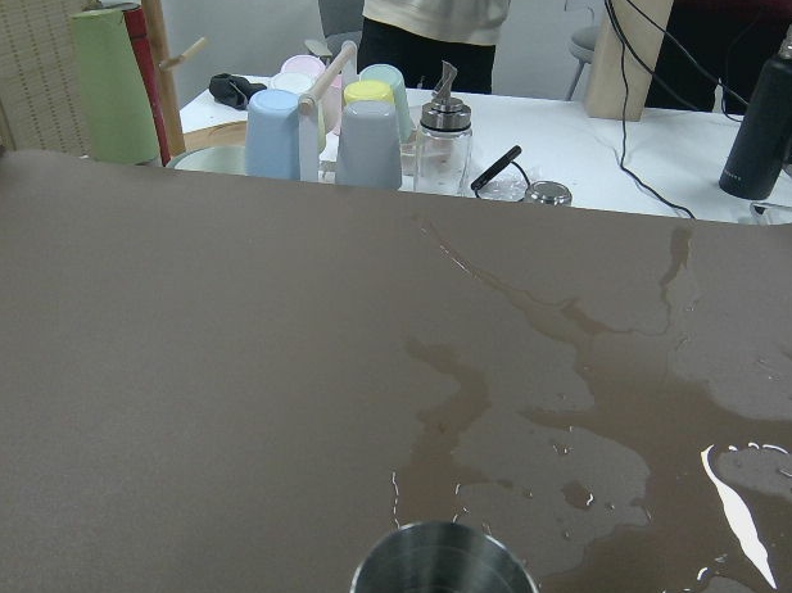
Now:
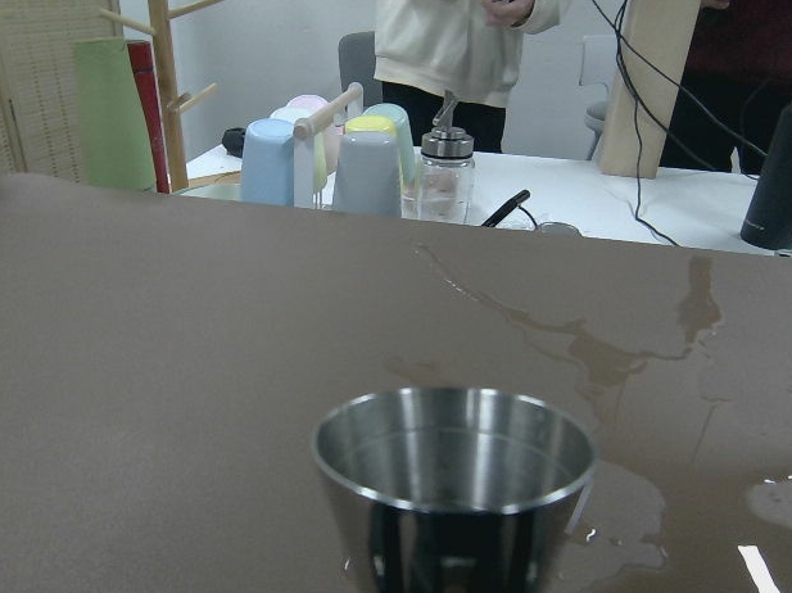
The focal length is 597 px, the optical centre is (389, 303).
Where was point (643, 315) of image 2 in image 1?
[630, 290]
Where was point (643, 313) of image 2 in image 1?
[630, 288]
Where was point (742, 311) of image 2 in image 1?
[717, 287]
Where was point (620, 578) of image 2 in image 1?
[614, 535]
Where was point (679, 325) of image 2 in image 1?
[662, 301]
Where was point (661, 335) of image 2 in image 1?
[646, 311]
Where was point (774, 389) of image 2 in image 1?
[742, 365]
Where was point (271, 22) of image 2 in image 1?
out of view
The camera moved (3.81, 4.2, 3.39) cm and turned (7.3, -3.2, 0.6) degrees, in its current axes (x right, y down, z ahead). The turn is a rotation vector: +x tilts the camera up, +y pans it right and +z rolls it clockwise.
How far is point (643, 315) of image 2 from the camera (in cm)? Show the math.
Match in image 1: (630, 290)
Lens distortion: small
Corrected for the turn = (630, 290) rotated by (-7.3, 3.2, -0.6) degrees = (671, 364)
Disparity in y = 364 - 315 = 49 px
Pixels from centre = 364 - 303 = 61 px
Depth = (focal length × move down - pixels from centre × move ahead) / disparity = (597 × 4.2 - 61 × 3.39) / 49 = (2507.4 - 206.79) / 49 = 2300.61 / 49 = 47.0 cm
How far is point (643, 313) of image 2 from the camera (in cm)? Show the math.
Match in image 1: (630, 288)
Lens distortion: small
Corrected for the turn = (630, 288) rotated by (-7.3, 3.2, -0.6) degrees = (671, 362)
Disparity in y = 362 - 313 = 49 px
Pixels from centre = 362 - 303 = 59 px
Depth = (focal length × move down - pixels from centre × move ahead) / disparity = (597 × 4.2 - 59 × 3.39) / 49 = (2507.4 - 200.01) / 49 = 2307.39 / 49 = 47.1 cm
